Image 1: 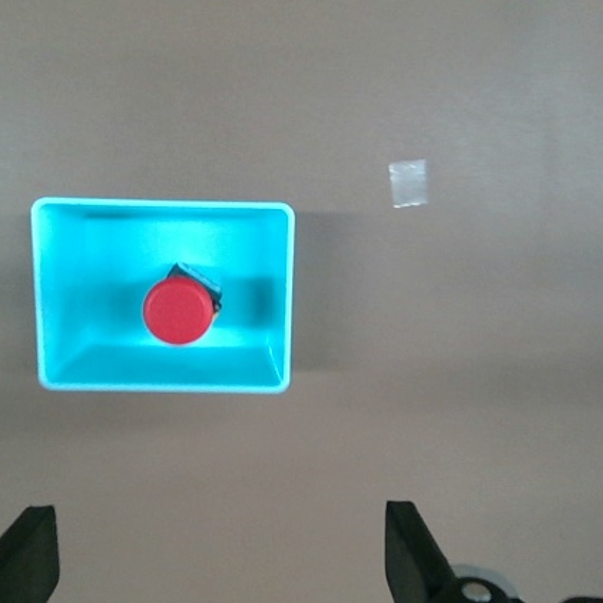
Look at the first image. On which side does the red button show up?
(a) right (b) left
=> b
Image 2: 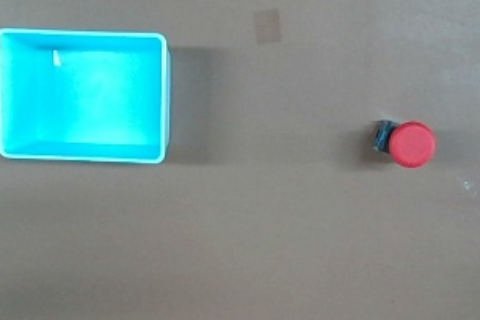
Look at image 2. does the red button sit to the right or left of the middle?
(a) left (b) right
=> b
